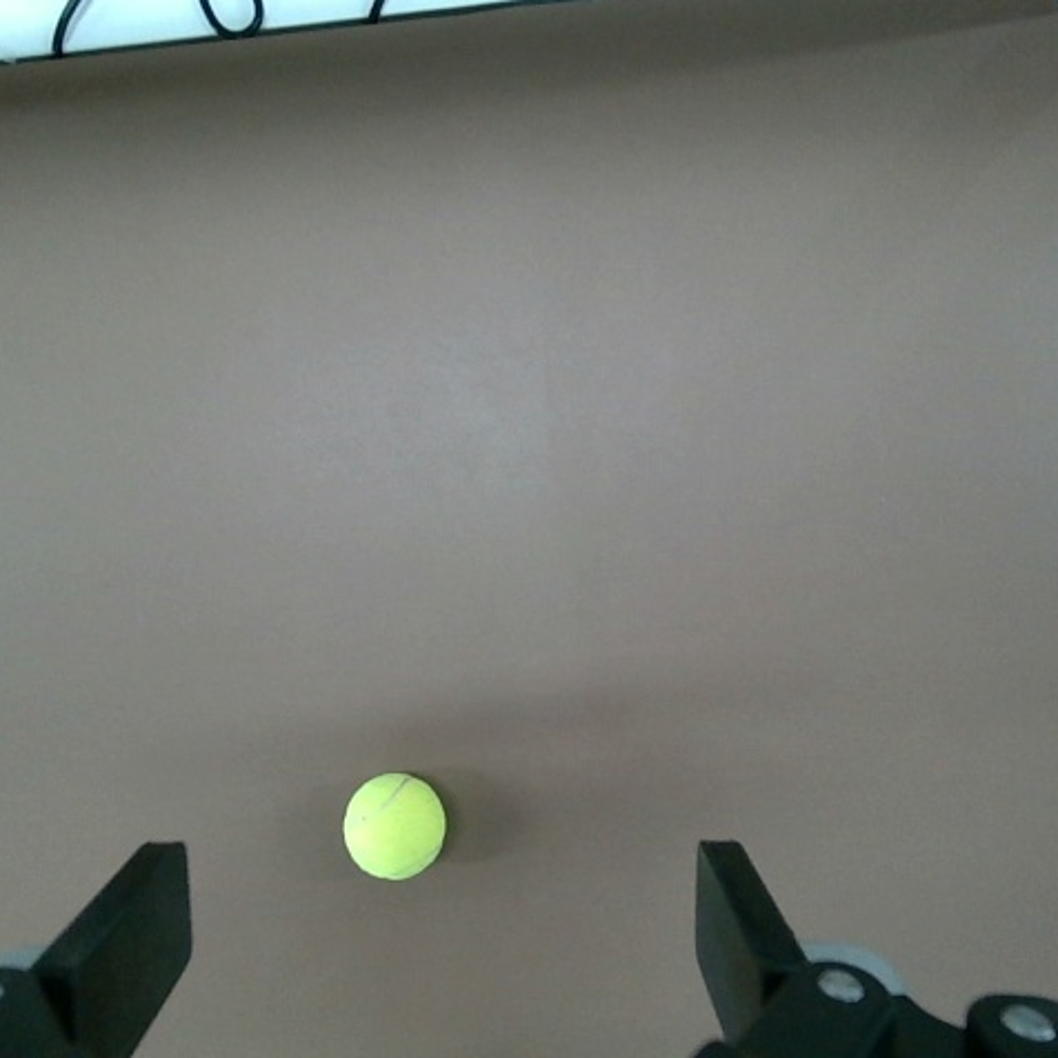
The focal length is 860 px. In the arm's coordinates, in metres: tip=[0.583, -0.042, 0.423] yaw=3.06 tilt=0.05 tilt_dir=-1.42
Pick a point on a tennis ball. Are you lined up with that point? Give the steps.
Tennis ball: pixel (396, 812)
Where the gripper would land: (494, 602)
Gap right in the image: about -0.064 m
Gap up in the image: about -0.131 m
Image right, in the arm's axes = (cos(yaw), sin(yaw)) = (cos(3.06), sin(3.06)) = (-0.997, 0.082)
Image up, in the arm's axes = (-sin(yaw), cos(yaw)) = (-0.082, -0.997)
Move = gap right * image right + gap up * image up = -0.064 * (-0.997, 0.082) + (-0.131) * (-0.082, -0.997) = (0.075, 0.125) m
Target = tip + move = (0.583, -0.042) + (0.075, 0.125) = (0.658, 0.083) m
Length of the move = sqrt(0.075^2 + 0.125^2) = 0.146 m
Lined up (within 0.02 m)? 0.146 >= 0.02, so no
